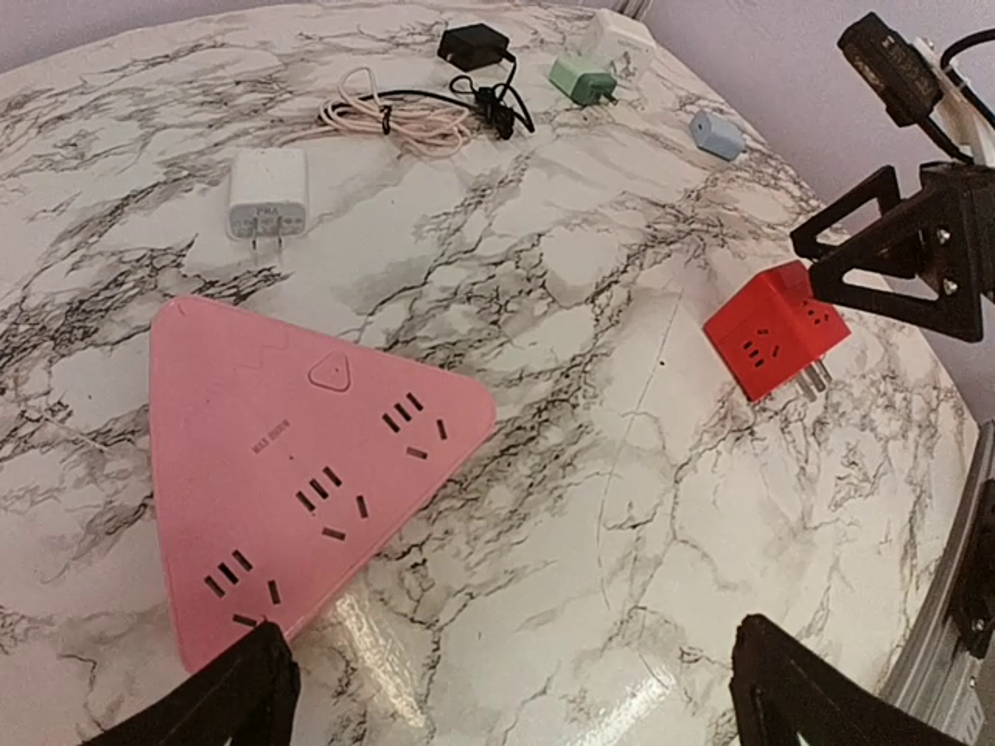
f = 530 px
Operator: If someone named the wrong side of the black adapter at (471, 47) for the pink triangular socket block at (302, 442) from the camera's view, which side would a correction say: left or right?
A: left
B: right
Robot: A
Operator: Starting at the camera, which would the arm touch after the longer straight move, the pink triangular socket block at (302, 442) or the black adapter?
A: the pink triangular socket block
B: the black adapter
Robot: B
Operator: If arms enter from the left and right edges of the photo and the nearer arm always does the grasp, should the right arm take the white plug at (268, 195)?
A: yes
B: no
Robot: B
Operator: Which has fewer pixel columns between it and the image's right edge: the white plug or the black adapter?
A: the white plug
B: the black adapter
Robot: B
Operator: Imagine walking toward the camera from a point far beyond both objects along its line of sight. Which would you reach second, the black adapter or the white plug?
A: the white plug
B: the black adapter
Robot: A
